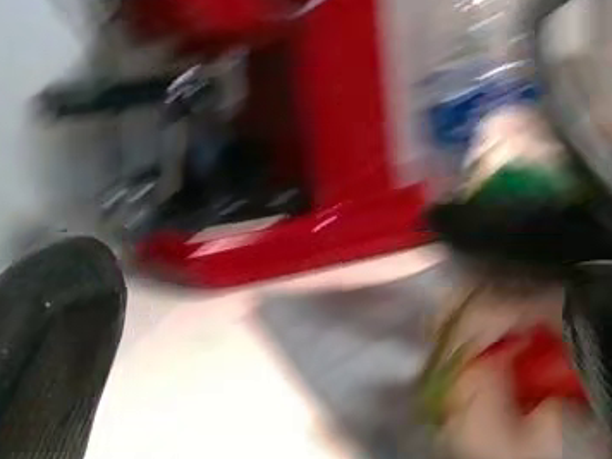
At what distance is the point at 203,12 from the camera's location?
46.4cm

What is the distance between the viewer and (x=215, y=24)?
469 mm

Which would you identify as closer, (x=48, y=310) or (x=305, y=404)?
(x=48, y=310)

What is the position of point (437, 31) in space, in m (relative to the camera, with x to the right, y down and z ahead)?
(0.058, -0.086, 0.302)

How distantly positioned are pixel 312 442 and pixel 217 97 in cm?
32.6

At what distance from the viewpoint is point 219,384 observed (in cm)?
35.5

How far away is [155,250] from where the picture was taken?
20.66 inches

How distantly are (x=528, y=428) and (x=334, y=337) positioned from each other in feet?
0.61

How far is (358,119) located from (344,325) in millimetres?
182

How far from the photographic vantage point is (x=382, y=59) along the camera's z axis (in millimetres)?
515

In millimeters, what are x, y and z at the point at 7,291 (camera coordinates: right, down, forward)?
(-33, 7, 76)

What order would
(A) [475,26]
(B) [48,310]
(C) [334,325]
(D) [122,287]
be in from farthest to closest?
(C) [334,325] → (A) [475,26] → (D) [122,287] → (B) [48,310]

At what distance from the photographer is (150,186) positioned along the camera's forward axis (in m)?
0.52

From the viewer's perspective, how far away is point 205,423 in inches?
12.50

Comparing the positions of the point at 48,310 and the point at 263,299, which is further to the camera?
the point at 263,299

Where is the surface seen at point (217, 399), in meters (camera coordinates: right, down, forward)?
(-0.043, 0.083, 0.340)

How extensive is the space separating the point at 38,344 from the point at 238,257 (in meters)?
0.43

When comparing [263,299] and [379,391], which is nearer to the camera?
[379,391]

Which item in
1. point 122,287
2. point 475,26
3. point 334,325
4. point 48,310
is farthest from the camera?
point 334,325

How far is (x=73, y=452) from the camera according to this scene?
82mm

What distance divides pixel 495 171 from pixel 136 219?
0.34 metres

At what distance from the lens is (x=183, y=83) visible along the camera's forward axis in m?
0.51

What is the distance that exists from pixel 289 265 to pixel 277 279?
0.01 meters
